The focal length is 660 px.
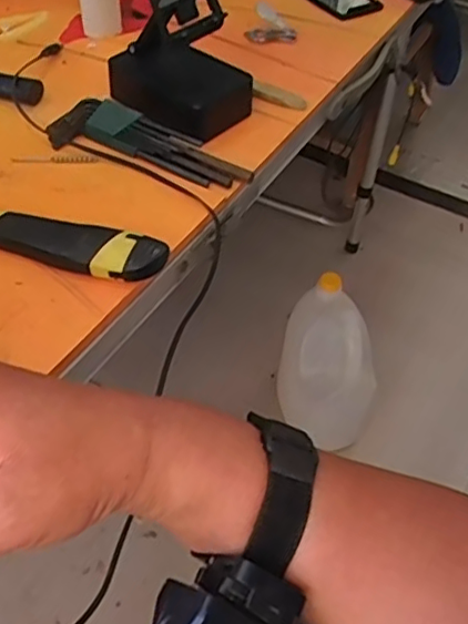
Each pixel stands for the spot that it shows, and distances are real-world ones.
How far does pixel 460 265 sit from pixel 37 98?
915 millimetres

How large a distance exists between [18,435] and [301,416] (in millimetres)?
711

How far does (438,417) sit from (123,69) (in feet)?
2.49

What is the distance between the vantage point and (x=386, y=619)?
0.932 feet

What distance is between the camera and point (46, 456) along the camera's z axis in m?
0.25

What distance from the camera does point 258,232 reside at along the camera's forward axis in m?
1.28

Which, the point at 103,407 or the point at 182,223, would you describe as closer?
the point at 103,407

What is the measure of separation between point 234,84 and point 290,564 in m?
0.41

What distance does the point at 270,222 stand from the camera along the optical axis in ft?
4.16

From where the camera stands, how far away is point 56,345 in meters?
0.41

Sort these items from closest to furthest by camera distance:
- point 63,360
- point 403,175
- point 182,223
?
point 63,360 < point 182,223 < point 403,175

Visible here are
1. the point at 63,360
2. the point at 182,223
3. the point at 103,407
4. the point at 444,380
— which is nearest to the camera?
the point at 103,407

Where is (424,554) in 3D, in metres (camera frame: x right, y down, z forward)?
(0.080, 0.102, 0.289)

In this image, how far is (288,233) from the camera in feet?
4.14

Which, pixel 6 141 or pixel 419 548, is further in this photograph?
pixel 6 141

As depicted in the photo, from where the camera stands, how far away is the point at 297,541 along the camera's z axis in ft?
0.94

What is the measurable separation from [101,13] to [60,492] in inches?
22.28

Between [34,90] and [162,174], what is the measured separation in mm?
164

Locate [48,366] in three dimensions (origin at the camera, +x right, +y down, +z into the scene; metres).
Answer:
(-0.115, 0.033, 0.407)

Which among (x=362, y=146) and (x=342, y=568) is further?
(x=362, y=146)

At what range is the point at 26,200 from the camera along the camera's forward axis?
19.94 inches

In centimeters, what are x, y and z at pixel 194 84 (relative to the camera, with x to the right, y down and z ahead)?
(-3.4, -19.6, 55.3)

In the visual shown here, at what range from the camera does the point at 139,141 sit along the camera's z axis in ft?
1.78
